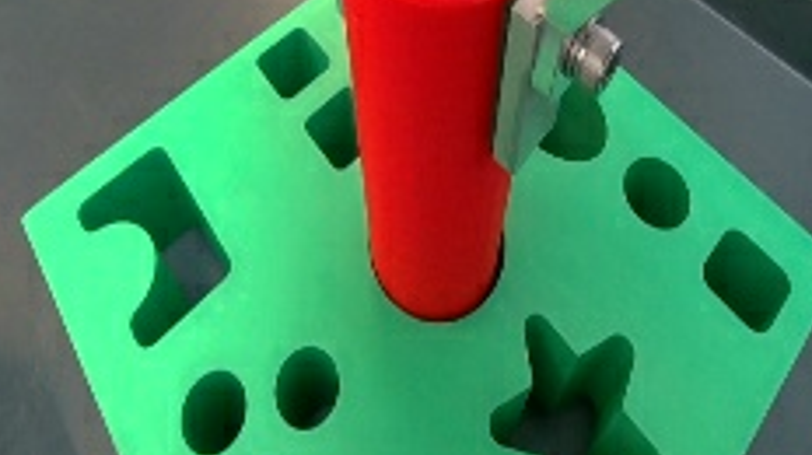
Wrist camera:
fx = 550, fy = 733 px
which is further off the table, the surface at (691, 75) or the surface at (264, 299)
The surface at (264, 299)

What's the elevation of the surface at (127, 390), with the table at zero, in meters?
0.051 metres

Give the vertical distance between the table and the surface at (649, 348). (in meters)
0.049 metres

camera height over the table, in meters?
0.232 metres

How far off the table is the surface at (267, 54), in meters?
0.049 metres

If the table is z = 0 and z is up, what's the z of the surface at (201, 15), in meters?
0.000 metres

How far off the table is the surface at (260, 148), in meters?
0.051 metres

